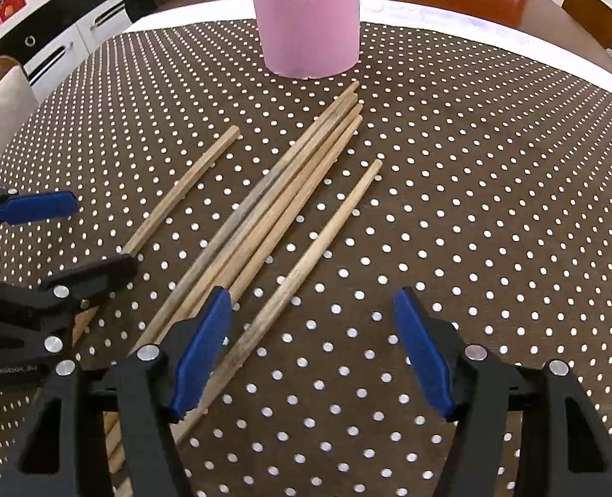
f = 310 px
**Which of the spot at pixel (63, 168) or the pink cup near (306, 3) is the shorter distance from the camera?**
The pink cup near (306, 3)

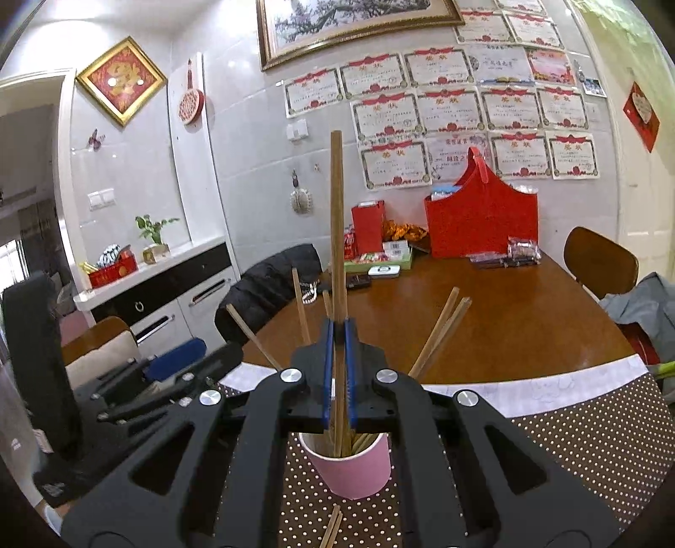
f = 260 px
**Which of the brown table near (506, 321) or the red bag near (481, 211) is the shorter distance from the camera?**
The brown table

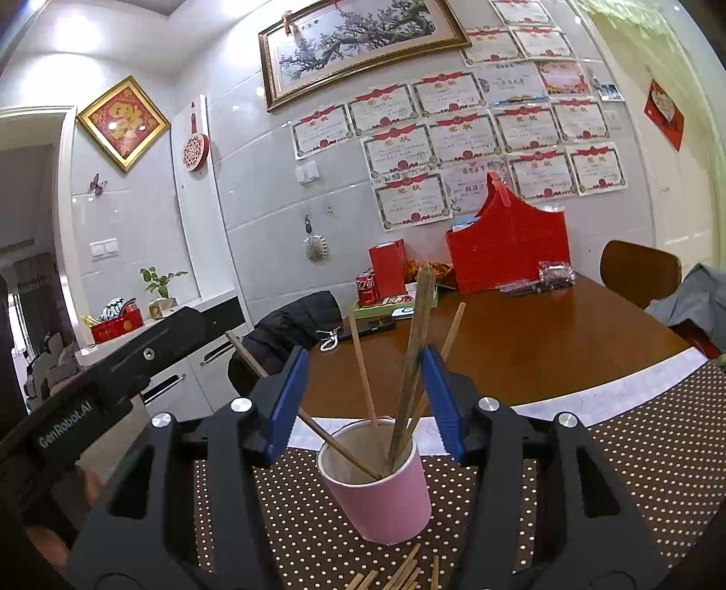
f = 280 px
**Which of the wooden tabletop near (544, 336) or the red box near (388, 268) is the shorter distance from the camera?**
The wooden tabletop

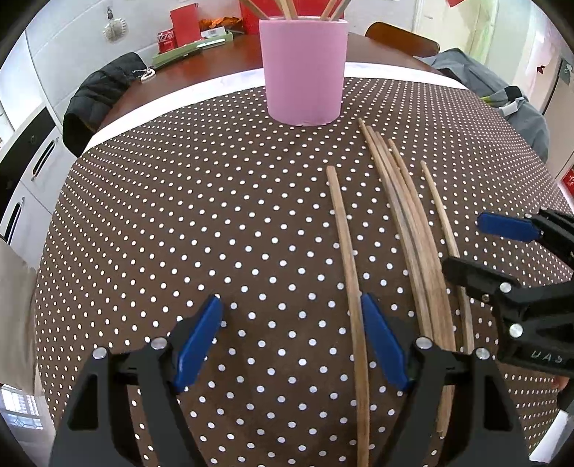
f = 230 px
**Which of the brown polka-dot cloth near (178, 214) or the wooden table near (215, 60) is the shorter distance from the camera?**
The brown polka-dot cloth

